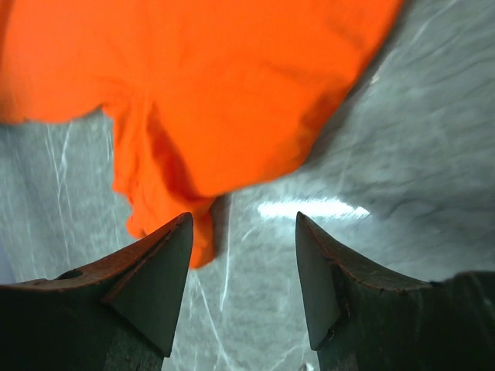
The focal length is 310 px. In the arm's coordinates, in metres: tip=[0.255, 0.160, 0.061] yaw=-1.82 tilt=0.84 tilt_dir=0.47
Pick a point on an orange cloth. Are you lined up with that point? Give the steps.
Orange cloth: pixel (219, 90)
Where the gripper would land if it went straight down: (294, 195)
Offset right in the picture ≈ -0.050 m
Offset up in the picture ≈ 0.063 m
Picture right, in the arm's axes = (cos(yaw), sin(yaw)) = (cos(-1.82), sin(-1.82)) = (-0.247, -0.969)
Picture up, in the arm's axes = (-sin(yaw), cos(yaw)) = (0.969, -0.247)
Move = offset right · picture right + offset up · picture up = -0.050 · (-0.247, -0.969) + 0.063 · (0.969, -0.247) = (0.073, 0.033) m
Target = tip + move = (0.255, 0.160) + (0.073, 0.033) = (0.328, 0.193) m
Distance to move = √(0.073² + 0.033²) = 0.080 m
Lined up (within 0.02 m)? 0.080 ≥ 0.02, so no
